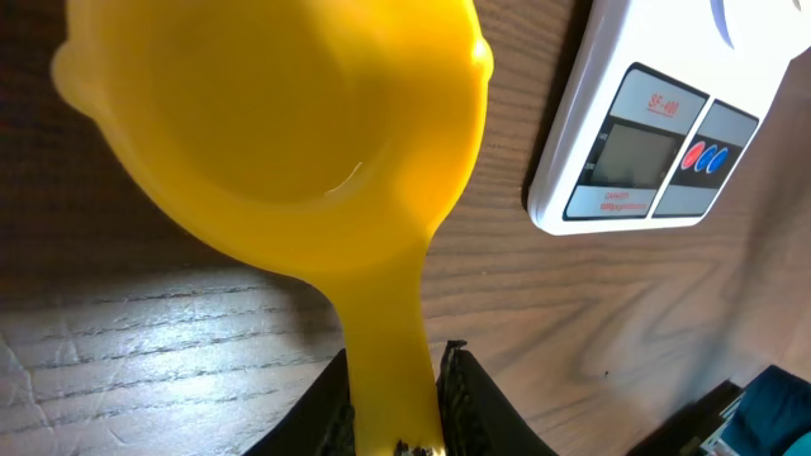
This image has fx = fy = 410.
Ignoring sideways offset, the white scale located at x=646, y=141 is ahead of the fingertips along the gripper's pointing direction by 0.082 m.
To aim directly at the bright yellow scoop located at x=280, y=141, the end effector must shift, in its own camera frame, up.
The remaining forward travel before the fingers are even with the bright yellow scoop located at x=280, y=141 is 0.017 m.
The end effector points straight at the white scale located at x=646, y=141 after shifting 0.090 m right and 0.034 m up.
Relative to the end effector, the bright yellow scoop located at x=280, y=141 falls on the left.
